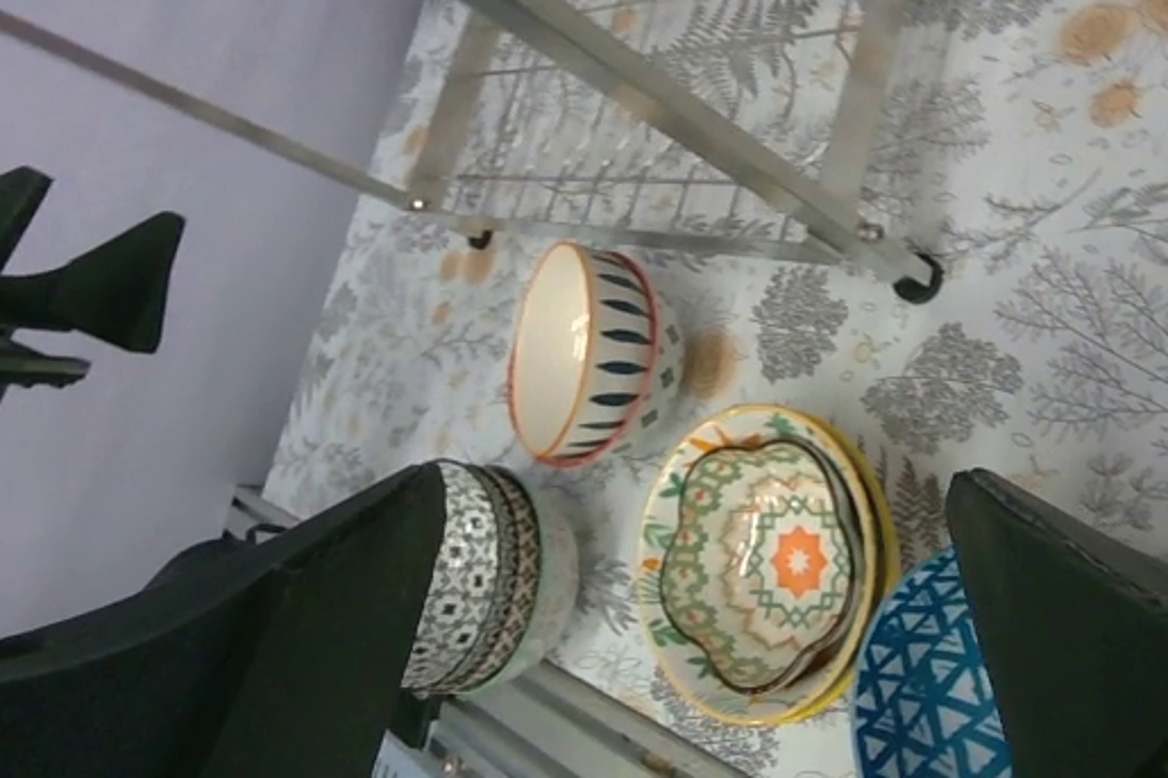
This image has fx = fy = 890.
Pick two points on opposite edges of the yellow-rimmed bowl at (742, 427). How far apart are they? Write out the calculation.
Actual span ≈ 11.8 cm
Opposite edges: (698, 705), (822, 423)
Span in the image = √((822 − 698)² + (705 − 423)²) = 308 px
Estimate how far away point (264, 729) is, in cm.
7.8
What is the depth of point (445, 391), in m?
0.129
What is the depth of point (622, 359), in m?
0.406
